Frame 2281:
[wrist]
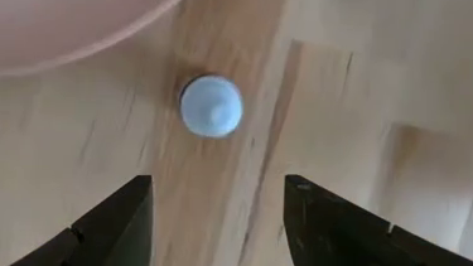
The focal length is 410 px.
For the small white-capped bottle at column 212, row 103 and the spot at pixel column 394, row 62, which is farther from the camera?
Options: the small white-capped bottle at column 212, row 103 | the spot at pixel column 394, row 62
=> the spot at pixel column 394, row 62
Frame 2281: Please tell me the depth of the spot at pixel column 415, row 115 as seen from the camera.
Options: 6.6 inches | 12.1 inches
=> 6.6 inches
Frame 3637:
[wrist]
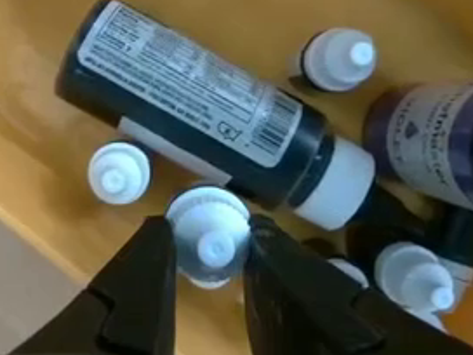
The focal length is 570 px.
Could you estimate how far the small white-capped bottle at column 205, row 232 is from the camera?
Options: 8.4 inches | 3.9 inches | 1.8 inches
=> 3.9 inches
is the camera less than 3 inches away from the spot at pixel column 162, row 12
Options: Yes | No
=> No
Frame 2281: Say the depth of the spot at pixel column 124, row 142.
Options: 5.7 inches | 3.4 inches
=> 5.7 inches
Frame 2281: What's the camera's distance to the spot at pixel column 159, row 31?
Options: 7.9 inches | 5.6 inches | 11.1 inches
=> 5.6 inches
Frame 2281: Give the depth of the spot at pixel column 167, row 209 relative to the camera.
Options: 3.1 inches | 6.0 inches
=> 6.0 inches
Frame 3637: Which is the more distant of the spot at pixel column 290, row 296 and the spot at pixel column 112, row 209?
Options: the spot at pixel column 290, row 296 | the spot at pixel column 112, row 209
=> the spot at pixel column 112, row 209
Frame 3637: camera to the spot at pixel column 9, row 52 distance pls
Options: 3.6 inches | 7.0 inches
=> 7.0 inches
